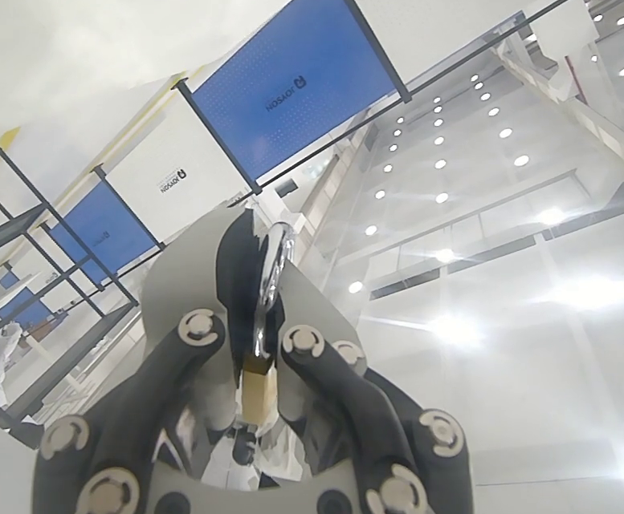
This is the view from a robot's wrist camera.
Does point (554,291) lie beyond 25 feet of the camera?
nope
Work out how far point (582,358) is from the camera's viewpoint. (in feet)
13.0
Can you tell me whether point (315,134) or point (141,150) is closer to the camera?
point (315,134)
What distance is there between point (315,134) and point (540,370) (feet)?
10.8
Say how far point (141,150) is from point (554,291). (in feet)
15.5
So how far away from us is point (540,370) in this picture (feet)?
13.5
